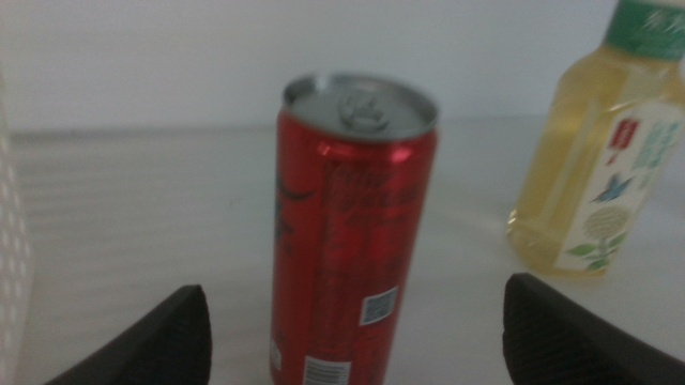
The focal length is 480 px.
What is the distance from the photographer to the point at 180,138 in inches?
17.80

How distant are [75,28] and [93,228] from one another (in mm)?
171

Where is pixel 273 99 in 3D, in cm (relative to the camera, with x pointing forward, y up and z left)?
(47.4, 9.0, 6.7)

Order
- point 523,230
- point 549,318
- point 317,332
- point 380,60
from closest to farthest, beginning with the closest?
point 549,318
point 317,332
point 523,230
point 380,60

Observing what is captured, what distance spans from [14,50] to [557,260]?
0.434m

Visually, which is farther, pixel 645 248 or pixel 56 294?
pixel 645 248

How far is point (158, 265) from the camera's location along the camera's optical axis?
0.998ft

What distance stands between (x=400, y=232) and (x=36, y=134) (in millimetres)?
384

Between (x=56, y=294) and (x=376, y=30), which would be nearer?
(x=56, y=294)

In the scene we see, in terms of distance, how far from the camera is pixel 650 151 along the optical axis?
27.2 centimetres

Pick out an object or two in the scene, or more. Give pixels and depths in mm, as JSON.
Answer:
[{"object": "red drink can", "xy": [353, 226], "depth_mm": 167}, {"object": "tall yellow bottle", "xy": [594, 160], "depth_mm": 277}]

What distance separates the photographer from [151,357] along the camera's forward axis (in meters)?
0.088

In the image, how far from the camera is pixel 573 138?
28.2 cm

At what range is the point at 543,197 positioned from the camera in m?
0.314

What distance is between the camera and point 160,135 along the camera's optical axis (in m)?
0.454

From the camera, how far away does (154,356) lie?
8.9cm

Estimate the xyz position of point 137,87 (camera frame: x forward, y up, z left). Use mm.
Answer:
(428, 92, 180)

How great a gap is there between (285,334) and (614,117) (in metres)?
0.207
